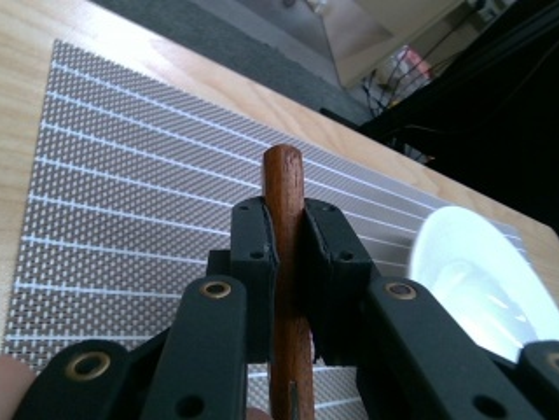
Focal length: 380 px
**What's the distance to the spot at pixel 140,65 from the camera position (cm)? A rough figure will do.**
15 cm

**Quick check: how far is the spot at pixel 292,125 from the plate at 483,289 (cm)? A rough figure will do.**
15 cm

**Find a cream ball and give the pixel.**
This photo doesn't show any cream ball.

**Locate the mat and estimate the distance from the camera (cm).**
124,217, 12 cm

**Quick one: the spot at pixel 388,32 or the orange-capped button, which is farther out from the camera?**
I can't see the orange-capped button here.

